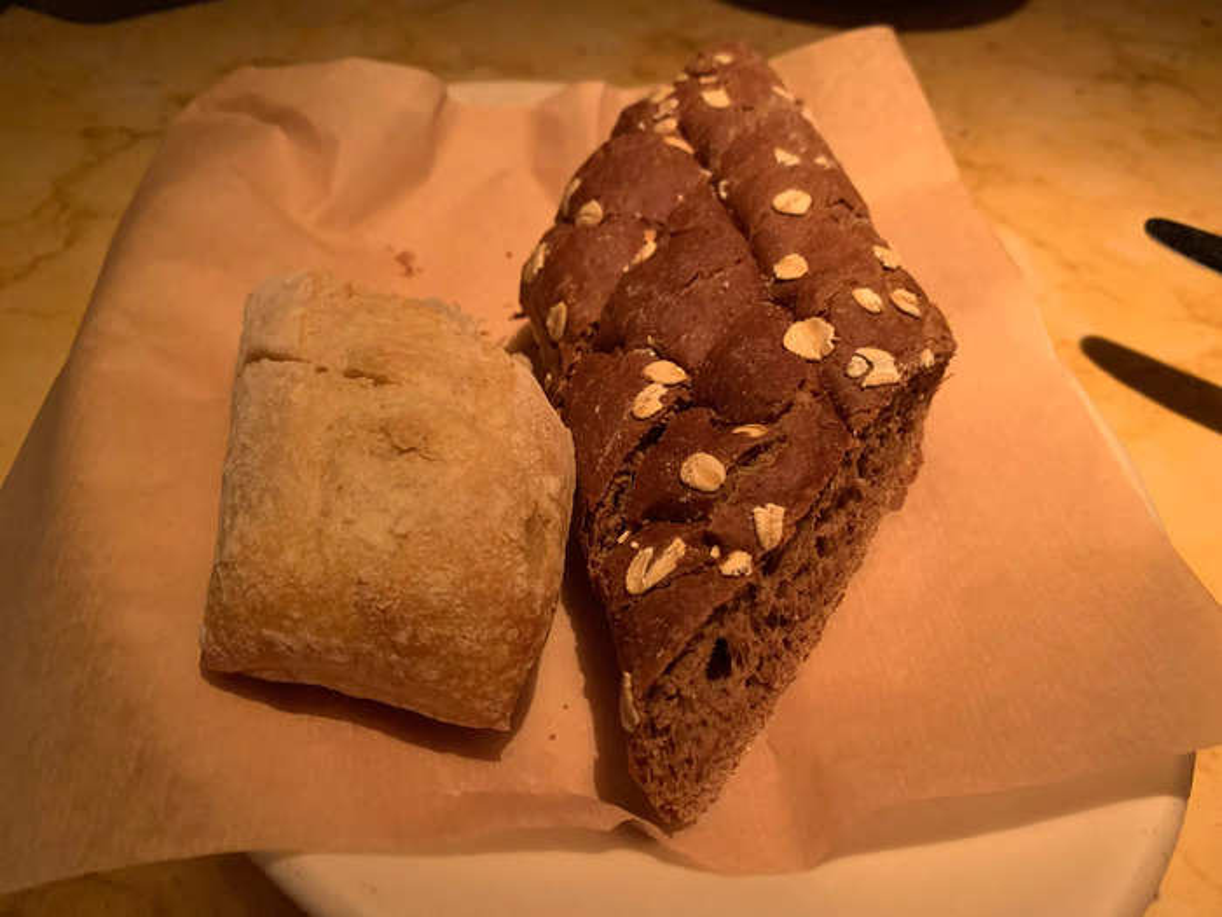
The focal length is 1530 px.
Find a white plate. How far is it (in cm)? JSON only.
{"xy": [889, 875], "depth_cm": 30.0}
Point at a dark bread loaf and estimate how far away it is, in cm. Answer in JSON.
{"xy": [727, 402], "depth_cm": 33.4}
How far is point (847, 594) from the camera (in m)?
0.355
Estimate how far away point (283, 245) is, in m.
0.422
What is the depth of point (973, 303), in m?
0.412
